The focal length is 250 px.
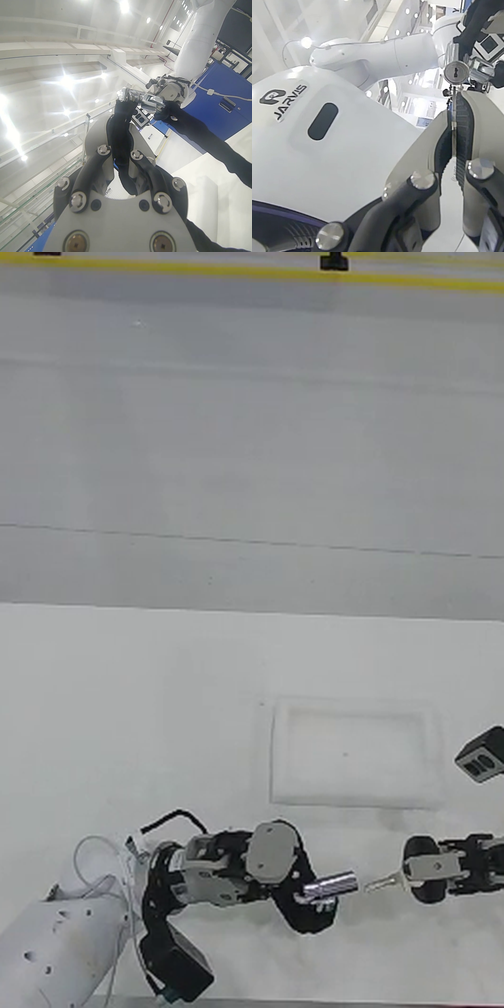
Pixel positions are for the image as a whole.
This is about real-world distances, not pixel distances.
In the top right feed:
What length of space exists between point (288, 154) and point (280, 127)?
1.69 inches

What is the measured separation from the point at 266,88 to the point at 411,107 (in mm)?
5522

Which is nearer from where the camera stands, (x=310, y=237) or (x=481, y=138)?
(x=481, y=138)

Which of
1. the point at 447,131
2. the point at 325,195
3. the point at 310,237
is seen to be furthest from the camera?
the point at 310,237

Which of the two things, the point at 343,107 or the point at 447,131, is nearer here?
the point at 447,131

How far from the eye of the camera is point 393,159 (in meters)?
0.45

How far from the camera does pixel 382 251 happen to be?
6.8 cm

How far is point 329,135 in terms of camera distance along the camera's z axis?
1.401ft

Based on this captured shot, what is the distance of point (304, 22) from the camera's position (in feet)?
14.38

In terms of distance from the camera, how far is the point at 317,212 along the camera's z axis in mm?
391

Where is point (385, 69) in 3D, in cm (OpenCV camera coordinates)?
(2.1, -14.6, 65.7)

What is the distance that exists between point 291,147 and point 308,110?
6.7 centimetres

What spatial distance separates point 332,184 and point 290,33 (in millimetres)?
4347

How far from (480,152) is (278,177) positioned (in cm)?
34.1

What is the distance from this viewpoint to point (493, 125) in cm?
9.6

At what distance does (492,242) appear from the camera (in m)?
0.08

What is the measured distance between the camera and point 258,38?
3.70 metres

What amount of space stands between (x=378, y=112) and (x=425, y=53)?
8.72 inches

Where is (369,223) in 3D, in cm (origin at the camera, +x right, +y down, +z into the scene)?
(-0.2, 2.7, 7.4)

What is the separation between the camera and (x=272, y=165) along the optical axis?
0.38m

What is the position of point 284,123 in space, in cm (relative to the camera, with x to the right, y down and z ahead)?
(-13.3, -0.4, 40.4)

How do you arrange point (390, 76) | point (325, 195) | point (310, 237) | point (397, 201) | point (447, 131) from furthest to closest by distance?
point (390, 76) → point (310, 237) → point (325, 195) → point (447, 131) → point (397, 201)

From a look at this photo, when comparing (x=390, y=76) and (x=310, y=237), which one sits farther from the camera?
(x=390, y=76)
